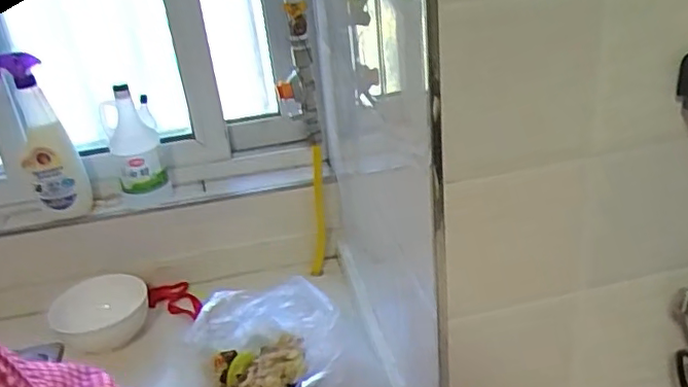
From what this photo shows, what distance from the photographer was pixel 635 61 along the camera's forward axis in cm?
54.8

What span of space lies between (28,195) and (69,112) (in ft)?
0.59

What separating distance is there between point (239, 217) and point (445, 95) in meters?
0.81

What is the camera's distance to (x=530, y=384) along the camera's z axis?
69.5 cm

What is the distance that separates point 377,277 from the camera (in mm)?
1246

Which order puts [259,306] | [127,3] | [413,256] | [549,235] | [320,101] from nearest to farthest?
[549,235], [259,306], [127,3], [320,101], [413,256]

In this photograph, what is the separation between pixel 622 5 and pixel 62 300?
1.05 meters

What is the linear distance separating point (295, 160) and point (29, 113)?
48.6 centimetres

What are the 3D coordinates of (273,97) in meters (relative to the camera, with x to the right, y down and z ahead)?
(-0.150, -0.203, 1.338)

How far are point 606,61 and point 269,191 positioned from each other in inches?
31.71

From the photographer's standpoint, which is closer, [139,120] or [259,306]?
[259,306]

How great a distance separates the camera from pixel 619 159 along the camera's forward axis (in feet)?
1.92

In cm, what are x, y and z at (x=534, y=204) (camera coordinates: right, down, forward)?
(18.2, 1.0, 60.9)

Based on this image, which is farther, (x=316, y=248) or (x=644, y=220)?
(x=316, y=248)

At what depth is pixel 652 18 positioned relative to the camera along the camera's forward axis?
0.54 m

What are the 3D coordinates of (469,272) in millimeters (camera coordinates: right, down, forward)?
(134, 84, 681)

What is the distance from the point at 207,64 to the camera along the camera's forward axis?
3.787 ft

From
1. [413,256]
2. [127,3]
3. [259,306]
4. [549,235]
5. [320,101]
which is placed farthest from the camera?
[413,256]

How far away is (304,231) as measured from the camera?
4.120 ft

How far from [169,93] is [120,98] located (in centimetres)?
8.7

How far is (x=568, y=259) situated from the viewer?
667mm

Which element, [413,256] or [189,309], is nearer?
[189,309]

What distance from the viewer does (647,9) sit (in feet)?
1.75
